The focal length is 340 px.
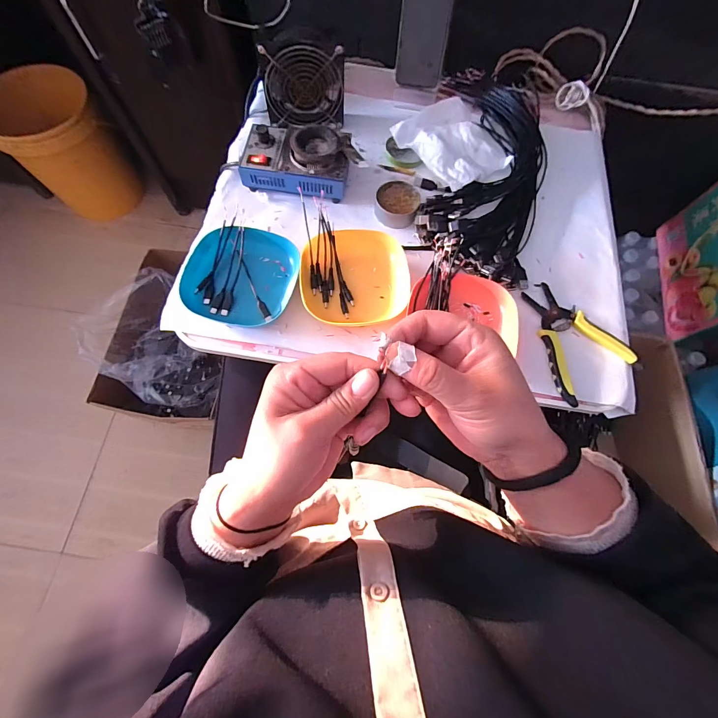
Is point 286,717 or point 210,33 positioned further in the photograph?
point 210,33

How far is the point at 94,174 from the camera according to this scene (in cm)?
96.5

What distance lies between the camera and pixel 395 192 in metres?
0.50

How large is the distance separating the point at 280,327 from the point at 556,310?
14.34 inches

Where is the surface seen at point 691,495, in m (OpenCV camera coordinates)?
(0.566, 0.232, 0.582)

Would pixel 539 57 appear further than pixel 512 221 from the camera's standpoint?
Yes

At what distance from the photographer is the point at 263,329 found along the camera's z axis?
43.8cm

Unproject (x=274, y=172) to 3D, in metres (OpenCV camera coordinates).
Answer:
(-0.119, -0.264, 0.484)

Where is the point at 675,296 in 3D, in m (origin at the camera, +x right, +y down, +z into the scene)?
(0.714, -0.140, 0.770)

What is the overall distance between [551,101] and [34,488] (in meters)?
1.41

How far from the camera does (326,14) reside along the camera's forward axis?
0.58 m

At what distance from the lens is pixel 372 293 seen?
0.46 meters

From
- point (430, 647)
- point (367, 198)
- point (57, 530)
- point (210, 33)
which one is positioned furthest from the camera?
point (57, 530)

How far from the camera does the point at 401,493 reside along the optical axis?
1.037 feet

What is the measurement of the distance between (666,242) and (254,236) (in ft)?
3.16

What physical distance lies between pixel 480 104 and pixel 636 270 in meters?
0.58

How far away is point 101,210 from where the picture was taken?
105.9 centimetres

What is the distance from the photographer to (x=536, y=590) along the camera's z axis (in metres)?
0.23

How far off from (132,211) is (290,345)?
1016mm

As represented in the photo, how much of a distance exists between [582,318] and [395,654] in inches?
17.27

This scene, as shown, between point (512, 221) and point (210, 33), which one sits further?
point (210, 33)

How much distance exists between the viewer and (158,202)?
43.00 inches

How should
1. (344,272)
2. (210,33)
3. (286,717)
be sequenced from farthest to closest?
1. (210,33)
2. (344,272)
3. (286,717)
